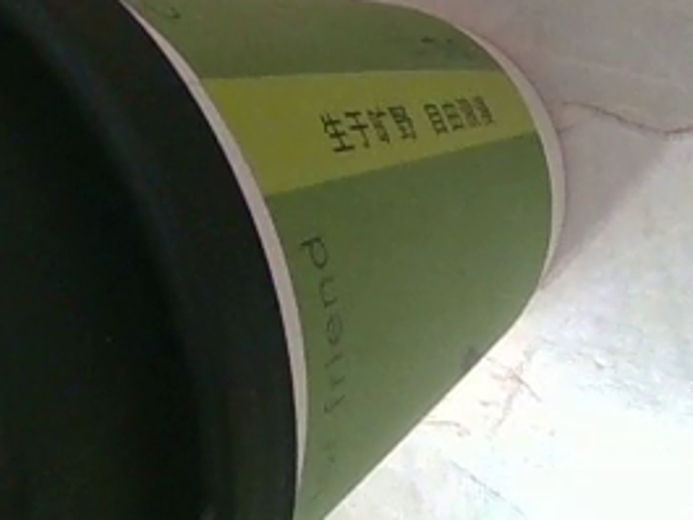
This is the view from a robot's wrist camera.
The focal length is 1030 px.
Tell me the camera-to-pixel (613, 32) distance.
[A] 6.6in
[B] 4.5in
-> [A] 6.6in
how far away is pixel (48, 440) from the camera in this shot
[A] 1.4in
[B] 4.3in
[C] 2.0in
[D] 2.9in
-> [D] 2.9in
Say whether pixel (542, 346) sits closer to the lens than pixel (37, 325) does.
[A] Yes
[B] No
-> [B] No
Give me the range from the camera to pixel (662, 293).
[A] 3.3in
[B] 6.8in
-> [B] 6.8in
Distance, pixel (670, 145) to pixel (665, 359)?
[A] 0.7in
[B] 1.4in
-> [B] 1.4in
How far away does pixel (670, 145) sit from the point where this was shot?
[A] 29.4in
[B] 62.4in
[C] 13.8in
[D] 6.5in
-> [D] 6.5in
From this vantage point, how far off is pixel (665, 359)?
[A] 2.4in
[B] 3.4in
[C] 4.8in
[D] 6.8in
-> [D] 6.8in
